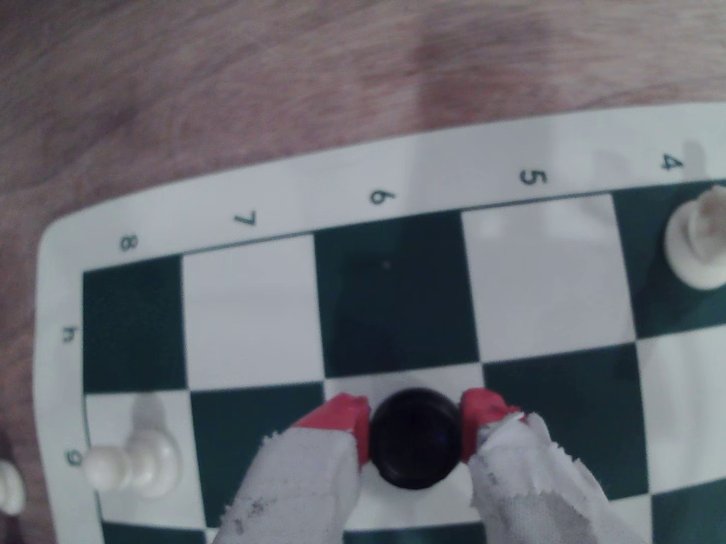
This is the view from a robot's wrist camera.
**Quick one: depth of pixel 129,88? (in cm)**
around 18.3cm

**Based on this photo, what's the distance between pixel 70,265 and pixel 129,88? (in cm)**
around 6.1cm

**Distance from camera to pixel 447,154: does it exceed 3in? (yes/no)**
yes

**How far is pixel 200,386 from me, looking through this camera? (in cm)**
around 15.4cm

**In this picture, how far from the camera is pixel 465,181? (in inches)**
around 6.0in

